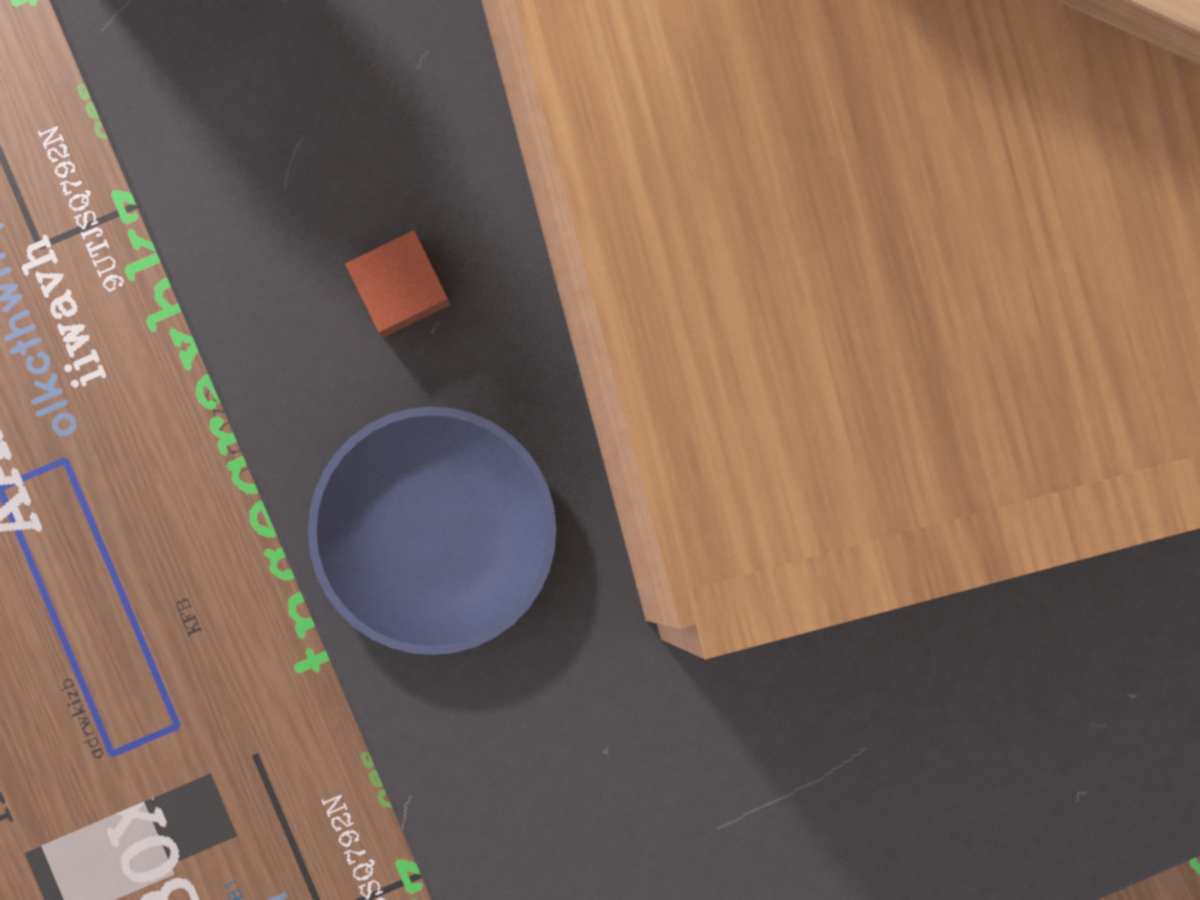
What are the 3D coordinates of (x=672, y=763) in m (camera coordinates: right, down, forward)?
(0.025, 0.110, 1.324)

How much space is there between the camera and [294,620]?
2035 millimetres

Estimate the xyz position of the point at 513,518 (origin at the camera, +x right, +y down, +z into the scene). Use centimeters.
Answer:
(-3.0, 2.4, 132.1)

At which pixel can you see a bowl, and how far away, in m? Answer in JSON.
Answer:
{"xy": [431, 530], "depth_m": 1.323}

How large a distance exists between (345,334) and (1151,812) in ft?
1.082

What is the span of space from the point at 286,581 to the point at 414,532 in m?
0.722

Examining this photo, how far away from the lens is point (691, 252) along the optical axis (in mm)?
821

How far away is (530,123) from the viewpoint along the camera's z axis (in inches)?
39.80

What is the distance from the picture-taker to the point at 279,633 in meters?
2.035

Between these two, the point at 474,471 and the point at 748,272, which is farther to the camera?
the point at 474,471

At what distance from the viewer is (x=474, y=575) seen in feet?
4.339

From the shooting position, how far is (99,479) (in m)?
2.038

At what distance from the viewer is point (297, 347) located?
133.0 cm

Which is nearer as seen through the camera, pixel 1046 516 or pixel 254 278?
pixel 1046 516

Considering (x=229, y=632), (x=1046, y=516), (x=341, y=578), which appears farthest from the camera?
(x=229, y=632)

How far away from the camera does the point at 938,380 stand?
82.0 cm

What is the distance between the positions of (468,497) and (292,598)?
72.5cm

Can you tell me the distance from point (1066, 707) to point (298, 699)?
78.2 centimetres
